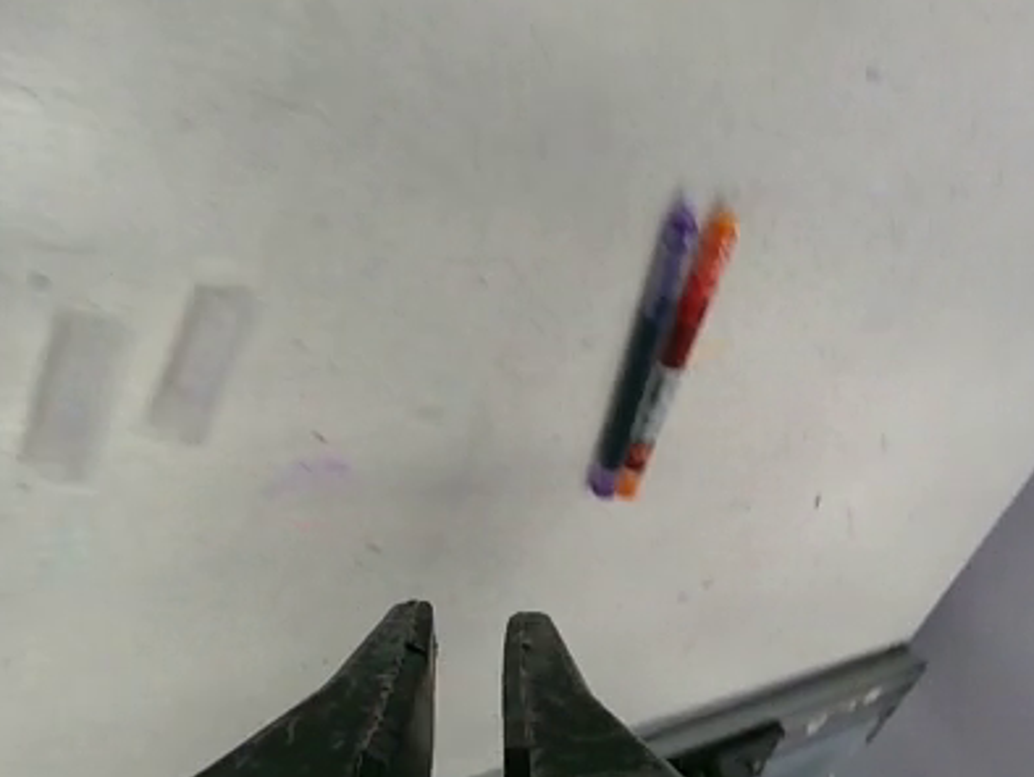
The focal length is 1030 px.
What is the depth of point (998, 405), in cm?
59.1
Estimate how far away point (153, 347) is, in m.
0.246
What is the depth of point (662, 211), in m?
0.321
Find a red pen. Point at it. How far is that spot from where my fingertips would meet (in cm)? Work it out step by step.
Where the fingertips would meet: at (473, 633), depth ≈ 14.9 cm
Red pen: at (720, 232), depth ≈ 33.5 cm
Ahead = object depth - fingertip depth = 33.5 - 14.9 = 18.6 cm
Right of the fingertips ≈ 7.4 cm
Down from the fingertips ≈ -10.9 cm
Straight-line distance = √(ahead² + right² + down²) = √(18.6² + 7.4² + (-10.9)²) = 22.8 cm
